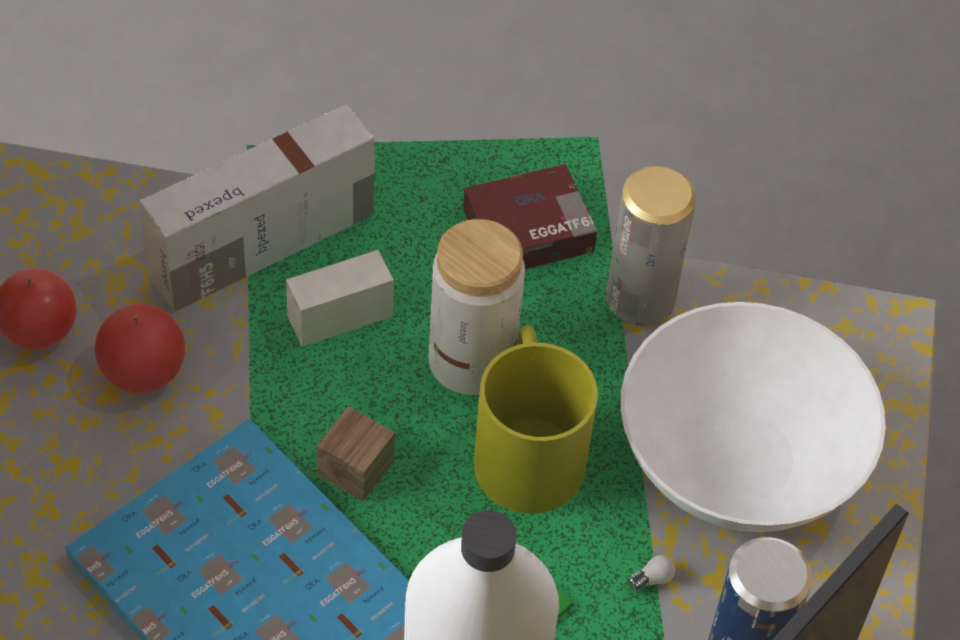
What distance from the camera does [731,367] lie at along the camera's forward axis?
1624mm

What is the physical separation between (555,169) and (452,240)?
8.23 inches

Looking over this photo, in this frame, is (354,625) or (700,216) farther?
(700,216)

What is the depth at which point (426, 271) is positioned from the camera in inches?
66.42

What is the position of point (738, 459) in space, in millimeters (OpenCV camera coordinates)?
(187, 101, 1598)

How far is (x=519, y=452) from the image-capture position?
1.504 metres

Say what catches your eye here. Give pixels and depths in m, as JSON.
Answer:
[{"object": "can", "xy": [650, 245], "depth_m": 1.580}, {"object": "bowl", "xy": [752, 416], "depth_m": 1.620}]

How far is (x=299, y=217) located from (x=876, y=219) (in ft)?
3.941

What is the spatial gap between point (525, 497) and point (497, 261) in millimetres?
169

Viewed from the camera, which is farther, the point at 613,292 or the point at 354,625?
the point at 613,292

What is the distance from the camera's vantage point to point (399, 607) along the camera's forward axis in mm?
1501

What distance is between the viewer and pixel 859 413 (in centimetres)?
157.8

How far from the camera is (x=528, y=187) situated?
5.589 ft

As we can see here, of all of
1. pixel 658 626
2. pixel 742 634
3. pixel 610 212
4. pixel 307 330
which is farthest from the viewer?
pixel 610 212

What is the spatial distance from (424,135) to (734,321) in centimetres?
117.1

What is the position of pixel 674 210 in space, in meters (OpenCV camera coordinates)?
(0.138, -0.078, 1.562)

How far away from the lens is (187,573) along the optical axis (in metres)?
1.508

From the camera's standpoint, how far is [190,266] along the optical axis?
5.321 ft
